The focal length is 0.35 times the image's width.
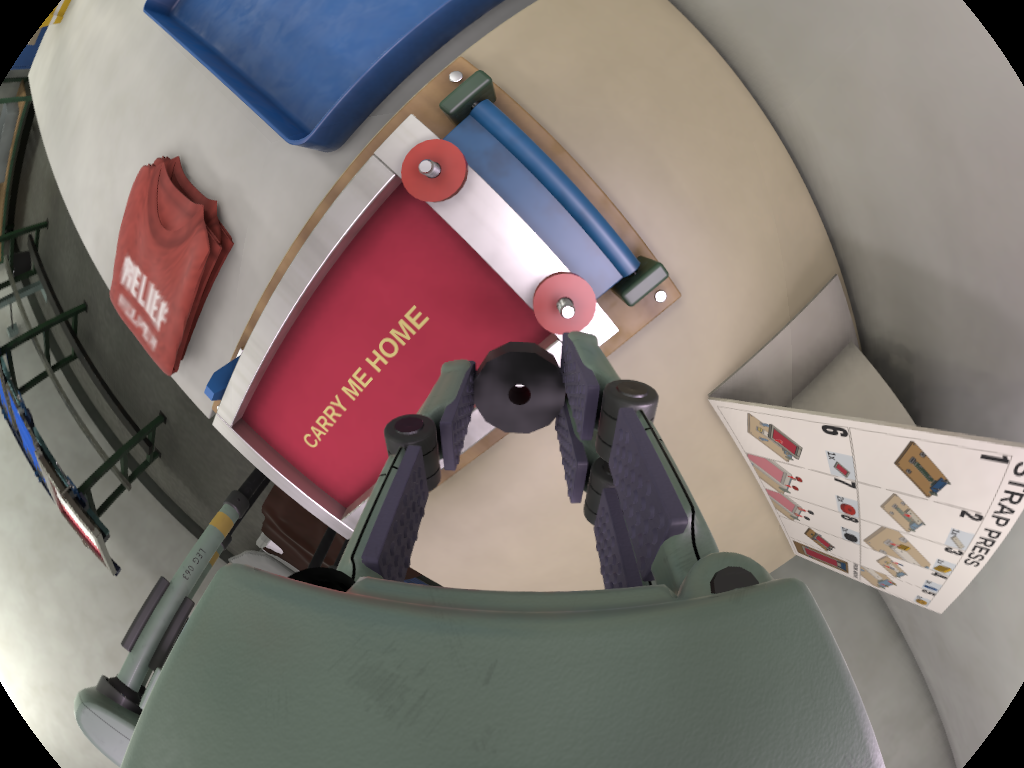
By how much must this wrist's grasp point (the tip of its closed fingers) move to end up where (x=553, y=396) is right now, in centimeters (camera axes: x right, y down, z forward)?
(1.4, -0.2, 0.5)

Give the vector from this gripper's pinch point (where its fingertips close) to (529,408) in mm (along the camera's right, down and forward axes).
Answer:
(5, 3, 8)

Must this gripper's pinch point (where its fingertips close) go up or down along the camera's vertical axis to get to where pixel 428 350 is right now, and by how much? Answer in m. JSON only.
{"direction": "up", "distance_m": 0.028}

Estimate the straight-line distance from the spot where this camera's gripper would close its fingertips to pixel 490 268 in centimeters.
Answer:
10.4

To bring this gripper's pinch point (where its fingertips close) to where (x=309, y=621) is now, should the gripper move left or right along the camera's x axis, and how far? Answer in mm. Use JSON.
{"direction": "left", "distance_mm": 25}

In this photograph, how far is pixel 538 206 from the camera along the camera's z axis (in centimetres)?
19.4

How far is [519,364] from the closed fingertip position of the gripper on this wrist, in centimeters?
1.4

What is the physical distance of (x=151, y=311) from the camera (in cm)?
28.6

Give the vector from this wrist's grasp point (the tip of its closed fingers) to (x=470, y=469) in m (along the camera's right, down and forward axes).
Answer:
(-0.043, 0.077, 0.212)

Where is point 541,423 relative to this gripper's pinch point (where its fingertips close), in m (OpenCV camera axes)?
(0.010, 0.009, 0.011)

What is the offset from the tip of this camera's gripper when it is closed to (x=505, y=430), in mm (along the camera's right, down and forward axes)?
(-5, 12, 12)

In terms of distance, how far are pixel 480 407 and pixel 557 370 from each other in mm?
33

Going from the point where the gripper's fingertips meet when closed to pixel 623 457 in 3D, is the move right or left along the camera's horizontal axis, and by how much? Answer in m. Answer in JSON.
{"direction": "right", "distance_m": 0.023}

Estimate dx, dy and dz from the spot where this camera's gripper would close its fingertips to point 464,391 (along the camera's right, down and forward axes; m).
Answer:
(-0.018, -0.004, -0.010)

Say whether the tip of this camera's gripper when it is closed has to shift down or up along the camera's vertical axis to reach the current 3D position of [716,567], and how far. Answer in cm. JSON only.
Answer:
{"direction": "down", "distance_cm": 1.9}

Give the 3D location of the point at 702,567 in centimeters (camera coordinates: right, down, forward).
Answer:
(2.6, 2.6, 4.0)

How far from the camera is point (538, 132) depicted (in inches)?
7.72

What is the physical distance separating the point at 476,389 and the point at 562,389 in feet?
0.11

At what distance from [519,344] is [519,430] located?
0.03 m

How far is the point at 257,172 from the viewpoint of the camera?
256 millimetres
